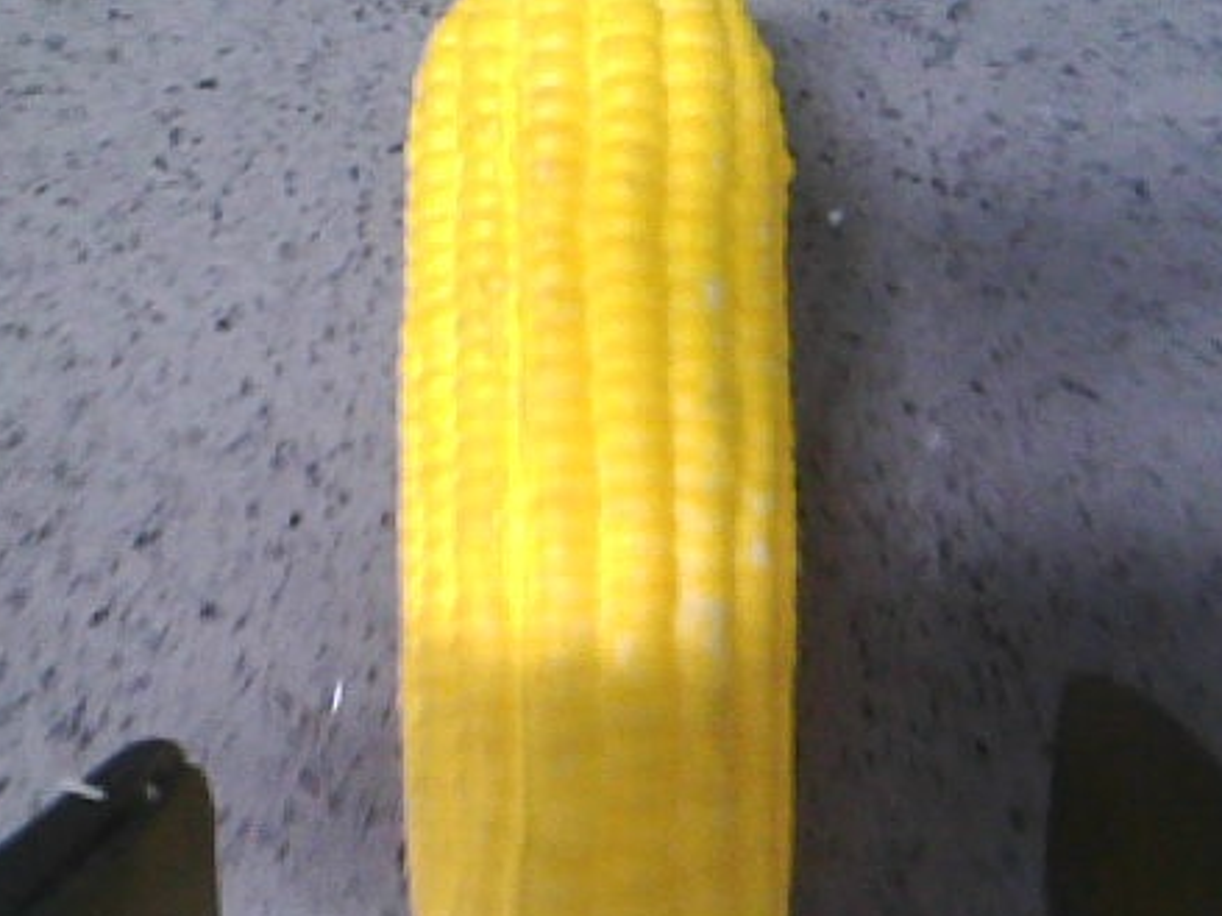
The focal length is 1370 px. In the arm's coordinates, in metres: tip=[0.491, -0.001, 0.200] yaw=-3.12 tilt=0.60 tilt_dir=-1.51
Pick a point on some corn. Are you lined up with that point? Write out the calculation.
Corn: pixel (597, 341)
Spot straight below the gripper: (656, 822)
Gap right in the image: about -0.006 m
Gap up in the image: about 0.053 m
Image right, in the arm's axes = (cos(yaw), sin(yaw)) = (cos(-3.12), sin(-3.12)) = (-1.000, -0.022)
Image up, in the arm's axes = (-sin(yaw), cos(yaw)) = (0.022, -1.000)
Move = gap right * image right + gap up * image up = -0.006 * (-1.000, -0.022) + 0.053 * (0.022, -1.000) = (0.007, -0.053) m
Goal = tip + move = (0.491, -0.001) + (0.007, -0.053) = (0.498, -0.054) m
Length of the move = sqrt(0.007^2 + (-0.053)^2) = 0.053 m
Lined up (within 0.02 m)? 0.053 >= 0.02, so no
